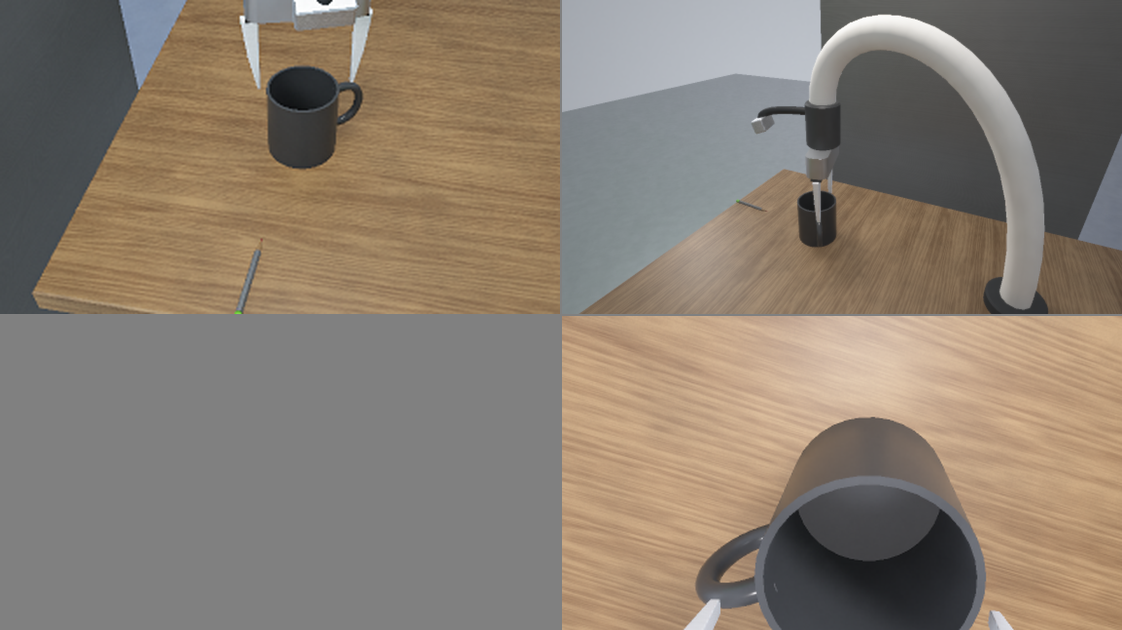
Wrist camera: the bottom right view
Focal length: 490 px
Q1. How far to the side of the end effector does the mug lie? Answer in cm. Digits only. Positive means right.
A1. 0.2

